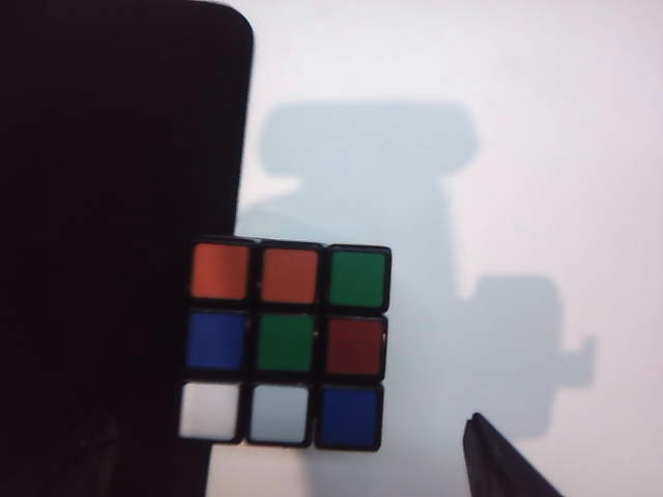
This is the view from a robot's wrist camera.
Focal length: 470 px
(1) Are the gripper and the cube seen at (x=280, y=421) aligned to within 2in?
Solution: Yes
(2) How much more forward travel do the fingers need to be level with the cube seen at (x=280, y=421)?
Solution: 2.2cm
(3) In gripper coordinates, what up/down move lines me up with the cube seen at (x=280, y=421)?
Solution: Down: 2.6cm
